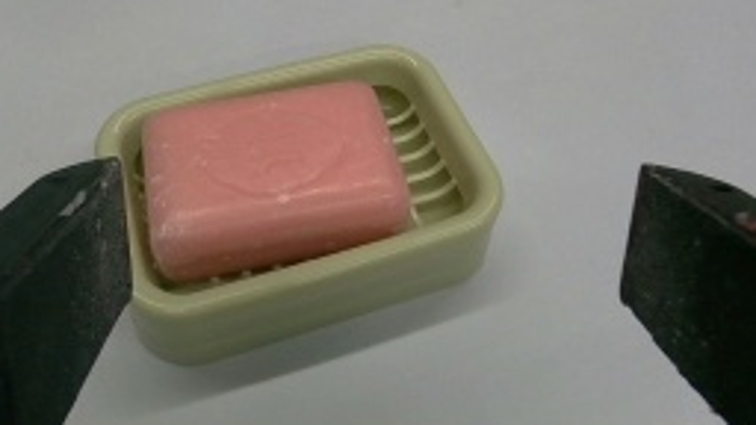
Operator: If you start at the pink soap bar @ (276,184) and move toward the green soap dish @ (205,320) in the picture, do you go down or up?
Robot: Down.
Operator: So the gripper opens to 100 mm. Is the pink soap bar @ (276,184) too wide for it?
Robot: No.
